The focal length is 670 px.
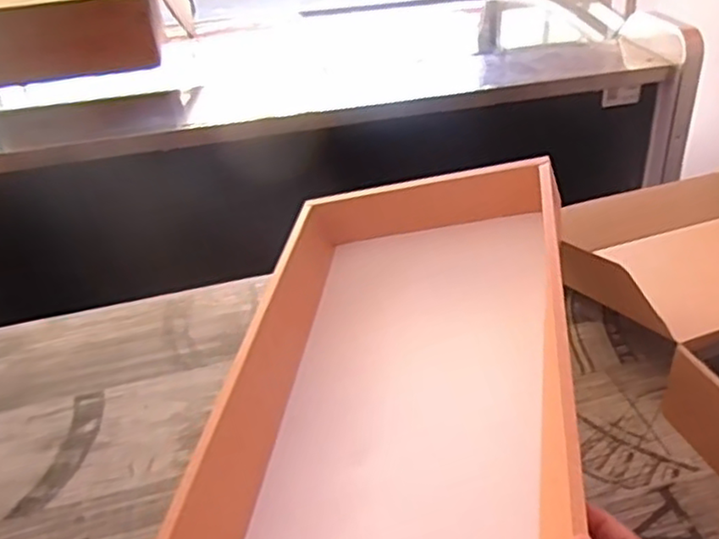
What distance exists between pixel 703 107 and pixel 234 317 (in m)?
1.52

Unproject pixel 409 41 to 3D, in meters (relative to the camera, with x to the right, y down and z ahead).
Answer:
(0.188, -0.832, 2.416)

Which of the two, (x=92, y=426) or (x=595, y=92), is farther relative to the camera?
(x=595, y=92)

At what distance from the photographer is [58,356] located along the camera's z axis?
2.510ft

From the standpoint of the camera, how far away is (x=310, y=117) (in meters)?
1.11

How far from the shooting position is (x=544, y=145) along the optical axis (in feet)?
4.32

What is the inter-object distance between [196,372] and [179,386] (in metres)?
0.02

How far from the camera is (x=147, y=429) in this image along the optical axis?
652 millimetres

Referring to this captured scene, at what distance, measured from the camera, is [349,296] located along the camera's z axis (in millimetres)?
660

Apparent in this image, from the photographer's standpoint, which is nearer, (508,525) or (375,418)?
(508,525)

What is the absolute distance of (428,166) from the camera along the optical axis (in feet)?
4.18

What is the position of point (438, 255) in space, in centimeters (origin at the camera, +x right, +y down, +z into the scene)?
(8.0, -1.4, 65.7)

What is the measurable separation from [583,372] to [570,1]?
1137mm

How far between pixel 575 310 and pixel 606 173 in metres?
0.69

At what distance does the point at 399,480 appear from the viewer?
50.4cm

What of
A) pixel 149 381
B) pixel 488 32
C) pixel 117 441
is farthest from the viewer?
pixel 488 32

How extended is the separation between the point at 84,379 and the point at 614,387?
0.54 m

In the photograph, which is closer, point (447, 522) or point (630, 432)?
point (447, 522)

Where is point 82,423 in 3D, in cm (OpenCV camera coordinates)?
(-26.2, 14.8, 67.5)

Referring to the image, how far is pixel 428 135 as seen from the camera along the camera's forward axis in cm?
126.3

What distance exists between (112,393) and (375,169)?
662mm

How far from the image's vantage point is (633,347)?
671mm

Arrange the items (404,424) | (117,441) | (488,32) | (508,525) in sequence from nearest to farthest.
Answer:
(508,525) < (404,424) < (117,441) < (488,32)
